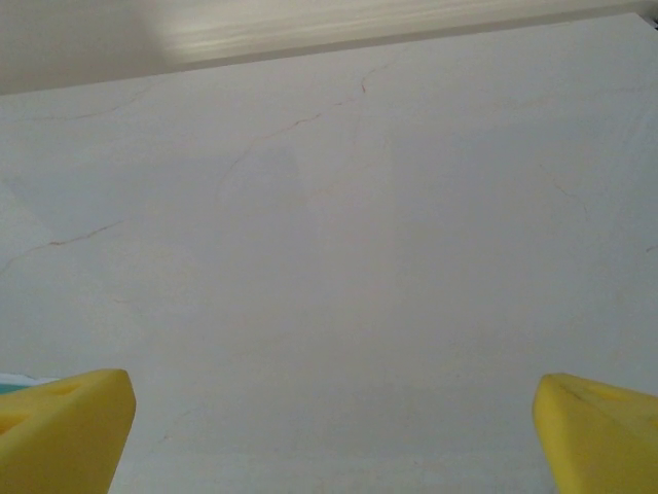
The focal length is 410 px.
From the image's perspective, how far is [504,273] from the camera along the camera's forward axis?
20.1cm

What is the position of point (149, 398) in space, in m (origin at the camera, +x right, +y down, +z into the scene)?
(-0.080, 0.068, 0.181)

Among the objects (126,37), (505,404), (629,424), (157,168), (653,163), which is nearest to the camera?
(629,424)

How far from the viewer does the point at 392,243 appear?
0.22 metres

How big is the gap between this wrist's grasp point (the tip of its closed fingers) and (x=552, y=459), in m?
0.05

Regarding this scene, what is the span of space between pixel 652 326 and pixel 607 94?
0.648 feet

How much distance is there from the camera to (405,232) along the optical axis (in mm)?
228

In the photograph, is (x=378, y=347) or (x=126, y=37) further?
(x=126, y=37)

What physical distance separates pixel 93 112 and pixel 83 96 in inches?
1.81

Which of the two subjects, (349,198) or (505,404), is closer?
(505,404)

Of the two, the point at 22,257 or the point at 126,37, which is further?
the point at 126,37

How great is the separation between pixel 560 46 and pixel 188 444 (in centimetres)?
40.3

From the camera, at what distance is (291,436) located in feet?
0.53

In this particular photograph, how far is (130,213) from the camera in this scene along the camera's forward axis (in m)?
0.27

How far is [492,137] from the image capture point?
0.28 metres

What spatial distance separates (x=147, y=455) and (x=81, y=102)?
0.37 metres

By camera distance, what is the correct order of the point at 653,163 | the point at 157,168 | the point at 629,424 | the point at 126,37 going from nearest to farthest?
the point at 629,424 → the point at 653,163 → the point at 157,168 → the point at 126,37

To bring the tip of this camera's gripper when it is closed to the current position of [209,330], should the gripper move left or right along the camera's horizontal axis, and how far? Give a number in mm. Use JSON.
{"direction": "left", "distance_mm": 60}

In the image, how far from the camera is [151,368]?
0.19m

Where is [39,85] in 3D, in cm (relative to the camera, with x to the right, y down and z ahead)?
(-31.6, -17.7, 44.0)

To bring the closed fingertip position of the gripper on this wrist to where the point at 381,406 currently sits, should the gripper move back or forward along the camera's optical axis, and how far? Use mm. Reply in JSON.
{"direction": "forward", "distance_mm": 71}

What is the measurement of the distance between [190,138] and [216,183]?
7.0cm

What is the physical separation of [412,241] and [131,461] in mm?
167

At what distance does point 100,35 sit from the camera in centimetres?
40.6

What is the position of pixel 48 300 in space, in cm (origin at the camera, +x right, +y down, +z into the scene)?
(-16.0, 3.0, 23.0)

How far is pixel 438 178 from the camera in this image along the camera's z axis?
25.5 centimetres

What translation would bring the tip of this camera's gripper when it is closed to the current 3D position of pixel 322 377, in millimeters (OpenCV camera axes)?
(-3, 23, 82)
